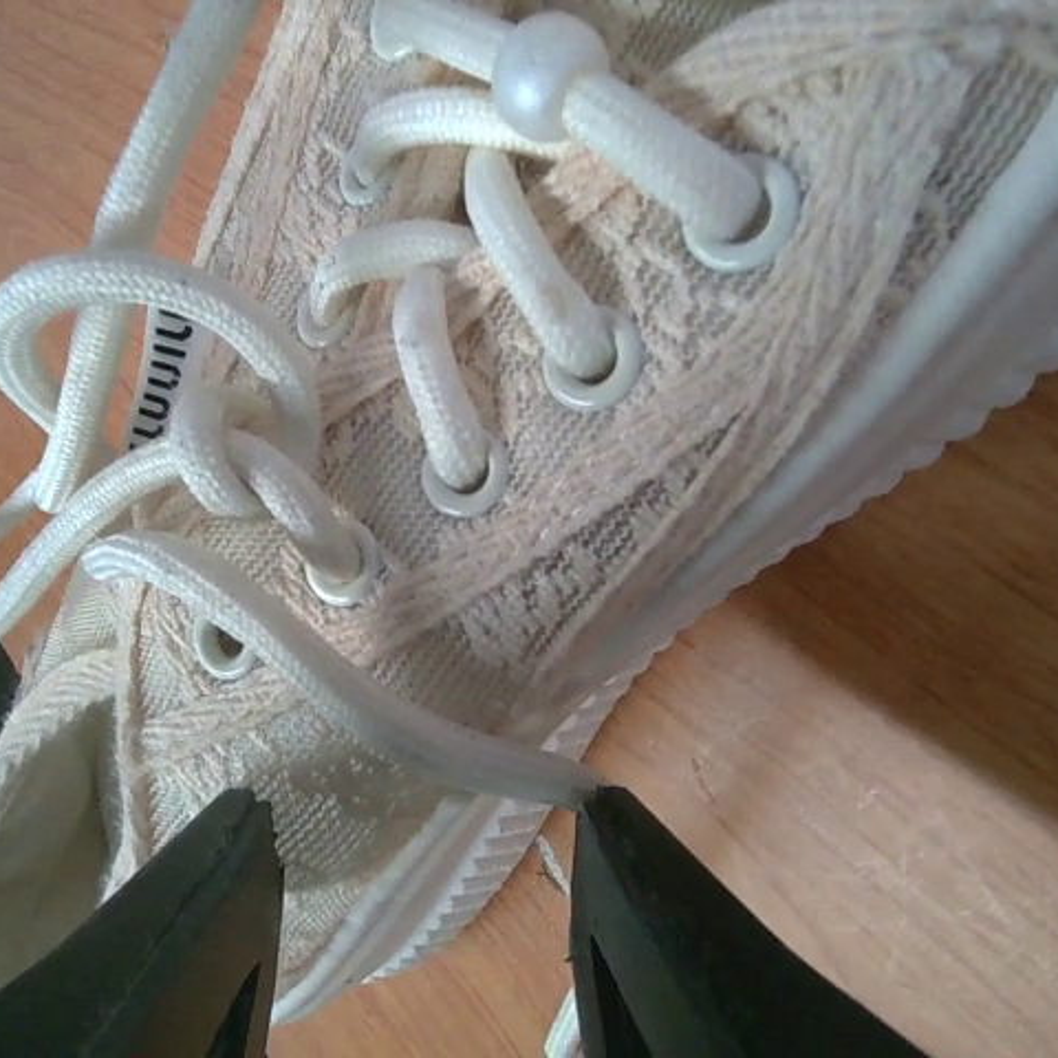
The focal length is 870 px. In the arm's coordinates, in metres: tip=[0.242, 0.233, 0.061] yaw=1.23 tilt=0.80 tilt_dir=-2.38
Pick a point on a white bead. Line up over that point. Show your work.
White bead: at (552, 49)
Going straight down, the gripper lands at: (422, 833)
Gap right in the image ≈ 0.019 m
Gap up in the image ≈ 0.075 m
Image right, in the arm's axes = (cos(yaw), sin(yaw)) = (cos(1.23), sin(1.23)) = (0.334, 0.942)
Image up, in the arm's axes = (-sin(yaw), cos(yaw)) = (-0.942, 0.334)
Move = gap right · image right + gap up · image up = 0.019 · (0.334, 0.942) + 0.075 · (-0.942, 0.334) = (-0.064, 0.043) m
Goal = tip + move = (0.242, 0.233) + (-0.064, 0.043) = (0.178, 0.276) m
Distance to move = √((-0.064)² + 0.043²) = 0.077 m
Lined up to begin with (within 0.02 m)? 0.077 ≥ 0.02, so no
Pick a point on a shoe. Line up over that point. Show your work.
Shoe: at (591, 298)
Going straight down, the gripper lands at: (422, 833)
Gap right in the image ≈ 0.019 m
Gap up in the image ≈ 0.056 m
Image right, in the arm's axes = (cos(yaw), sin(yaw)) = (cos(1.23), sin(1.23)) = (0.334, 0.942)
Image up, in the arm's axes = (-sin(yaw), cos(yaw)) = (-0.942, 0.334)
Move = gap right · image right + gap up · image up = 0.019 · (0.334, 0.942) + 0.056 · (-0.942, 0.334) = (-0.046, 0.037) m
Goal = tip + move = (0.242, 0.233) + (-0.046, 0.037) = (0.196, 0.270) m
Distance to move = √((-0.046)² + 0.037²) = 0.059 m
Lined up to begin with (within 0.02 m)? 0.059 ≥ 0.02, so no
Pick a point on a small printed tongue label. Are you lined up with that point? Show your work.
Small printed tongue label: at (175, 342)
Going straight down, the gripper lands at: (422, 833)
Gap right in the image ≈ -0.036 m
Gap up in the image ≈ 0.055 m
Image right, in the arm's axes = (cos(yaw), sin(yaw)) = (cos(1.23), sin(1.23)) = (0.334, 0.942)
Image up, in the arm's axes = (-sin(yaw), cos(yaw)) = (-0.942, 0.334)
Move = gap right · image right + gap up · image up = -0.036 · (0.334, 0.942) + 0.055 · (-0.942, 0.334) = (-0.064, -0.016) m
Goal = tip + move = (0.242, 0.233) + (-0.064, -0.016) = (0.178, 0.217) m
Distance to move = √((-0.064)² + (-0.016)²) = 0.066 m
Lined up (within 0.02 m)? 0.066 ≥ 0.02, so no
